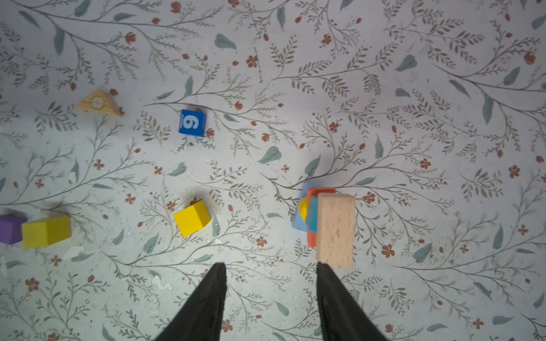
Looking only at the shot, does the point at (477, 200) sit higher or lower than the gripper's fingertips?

higher

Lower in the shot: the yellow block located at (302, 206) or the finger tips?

the finger tips

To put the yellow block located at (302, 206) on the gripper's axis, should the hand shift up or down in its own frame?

down

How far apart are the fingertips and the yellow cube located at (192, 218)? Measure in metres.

0.175m

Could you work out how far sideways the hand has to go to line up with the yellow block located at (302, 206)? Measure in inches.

right by 1.6in

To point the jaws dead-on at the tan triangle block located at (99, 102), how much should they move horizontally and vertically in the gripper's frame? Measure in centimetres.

left by 22.4cm, up by 4.5cm

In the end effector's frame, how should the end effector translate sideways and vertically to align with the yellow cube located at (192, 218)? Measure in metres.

left by 0.096m, down by 0.075m

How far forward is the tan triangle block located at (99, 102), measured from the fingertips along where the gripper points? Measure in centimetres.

20.1cm

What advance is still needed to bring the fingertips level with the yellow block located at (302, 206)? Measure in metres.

0.129m

